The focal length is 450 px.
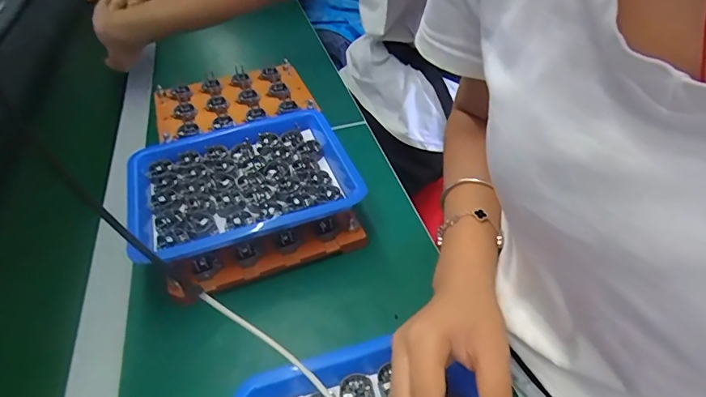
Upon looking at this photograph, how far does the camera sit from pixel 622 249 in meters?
0.195

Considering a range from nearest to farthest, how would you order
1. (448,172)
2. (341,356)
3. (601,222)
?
(601,222), (341,356), (448,172)

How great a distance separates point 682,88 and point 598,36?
0.044 meters

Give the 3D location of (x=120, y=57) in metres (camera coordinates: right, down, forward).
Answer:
(-0.347, -0.211, 0.675)

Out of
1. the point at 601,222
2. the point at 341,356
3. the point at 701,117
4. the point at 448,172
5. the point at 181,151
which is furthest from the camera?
the point at 181,151

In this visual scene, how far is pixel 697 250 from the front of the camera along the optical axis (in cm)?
17.0

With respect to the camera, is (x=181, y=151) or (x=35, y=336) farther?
(x=35, y=336)

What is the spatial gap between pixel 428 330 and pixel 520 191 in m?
0.094

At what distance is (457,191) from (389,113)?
45.8 centimetres

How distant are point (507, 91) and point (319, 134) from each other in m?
0.302

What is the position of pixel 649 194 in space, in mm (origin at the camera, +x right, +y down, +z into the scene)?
(120, -1, 183)

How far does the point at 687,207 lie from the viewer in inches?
6.77

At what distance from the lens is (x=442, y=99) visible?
2.621 ft

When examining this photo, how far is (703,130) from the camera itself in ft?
0.546

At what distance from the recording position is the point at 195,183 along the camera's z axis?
463 mm

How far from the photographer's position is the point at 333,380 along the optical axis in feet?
1.117

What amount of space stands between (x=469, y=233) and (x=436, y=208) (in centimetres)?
56.3

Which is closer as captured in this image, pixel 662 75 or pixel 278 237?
pixel 662 75

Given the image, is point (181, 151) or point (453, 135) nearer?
point (453, 135)

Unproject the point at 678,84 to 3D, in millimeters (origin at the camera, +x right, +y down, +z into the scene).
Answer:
(121, -42, 168)

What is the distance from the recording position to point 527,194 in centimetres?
23.9

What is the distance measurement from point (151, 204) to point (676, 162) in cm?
42.3

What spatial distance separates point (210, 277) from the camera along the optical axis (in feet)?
1.372
